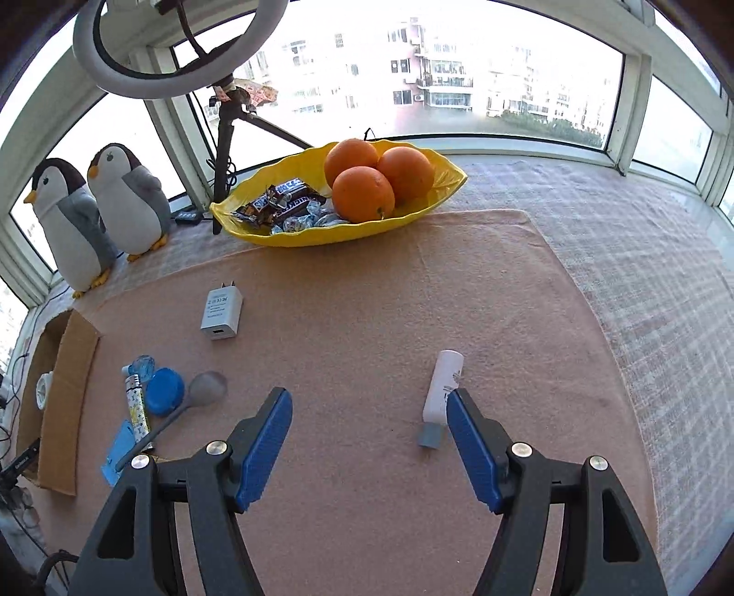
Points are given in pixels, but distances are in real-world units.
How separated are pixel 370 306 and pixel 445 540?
0.661 feet

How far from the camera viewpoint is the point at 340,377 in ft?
0.718

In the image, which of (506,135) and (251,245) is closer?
(251,245)

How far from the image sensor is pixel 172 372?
0.223 m

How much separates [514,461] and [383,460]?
130mm

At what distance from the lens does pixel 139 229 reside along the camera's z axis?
331 millimetres

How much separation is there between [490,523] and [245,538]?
177 mm

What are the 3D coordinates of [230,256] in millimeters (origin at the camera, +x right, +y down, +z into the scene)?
(-174, -79, 321)

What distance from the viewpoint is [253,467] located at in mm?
70

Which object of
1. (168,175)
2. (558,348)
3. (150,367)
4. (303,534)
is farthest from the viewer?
(168,175)

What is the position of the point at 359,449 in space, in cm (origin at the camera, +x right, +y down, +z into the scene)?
(-0.6, 9.3, 18.6)

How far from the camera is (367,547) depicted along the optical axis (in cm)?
14.5

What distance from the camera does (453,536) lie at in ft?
0.465

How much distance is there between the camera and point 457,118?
0.391 metres

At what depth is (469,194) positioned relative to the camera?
34.5cm

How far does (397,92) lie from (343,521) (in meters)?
0.544

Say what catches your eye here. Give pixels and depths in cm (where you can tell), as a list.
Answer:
- box (64, 389)
- grey cap (430, 436): 17.2 cm
- patterned stick (137, 407): 20.0 cm
- blue round lid (164, 391): 21.2 cm
- white charger (221, 315): 24.1 cm
- ring-light tripod (225, 151)

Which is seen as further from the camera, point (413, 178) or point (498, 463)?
point (413, 178)
